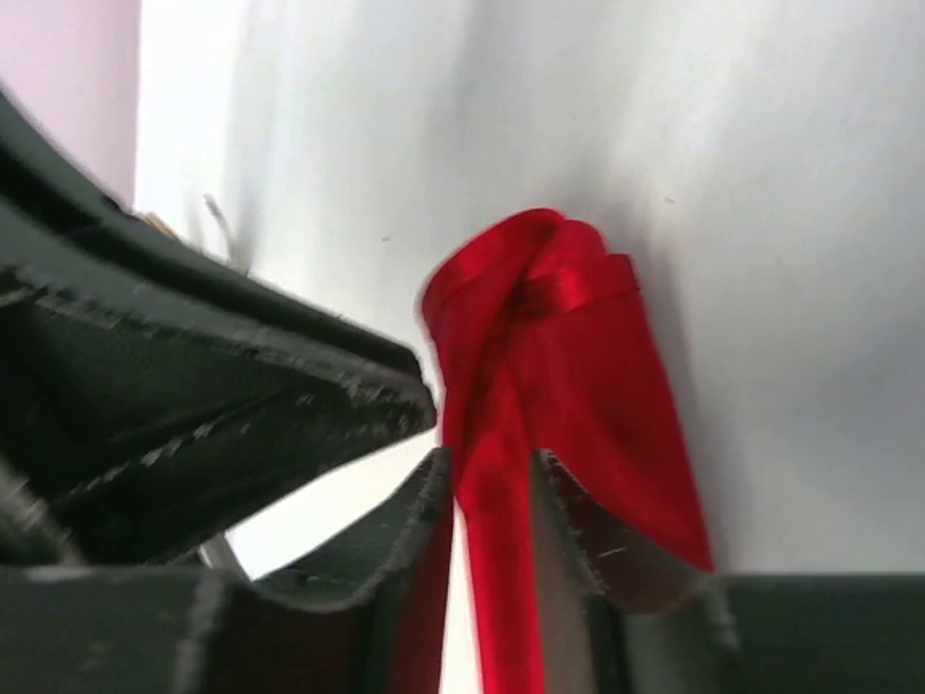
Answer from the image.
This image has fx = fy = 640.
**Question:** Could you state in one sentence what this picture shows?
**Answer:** The picture shows a close view of a folded, shiny red strip of fabric on a pale surface, with dark gripper parts in the foreground.

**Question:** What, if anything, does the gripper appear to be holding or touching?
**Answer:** The gripper is at the red fabric strip, but whether it is holding it is not clear from this view.

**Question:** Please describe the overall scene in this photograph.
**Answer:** A strip of glossy red fabric resembling a ribbon lies folded on a pale, whitish surface. Dark gripper parts extend into view from the left and along the bottom of the image. A pinkish area is visible in the upper left corner.

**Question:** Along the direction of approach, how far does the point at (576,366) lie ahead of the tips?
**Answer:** Looks like 2.3 centimeters.

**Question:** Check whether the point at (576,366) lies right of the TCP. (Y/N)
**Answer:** Y

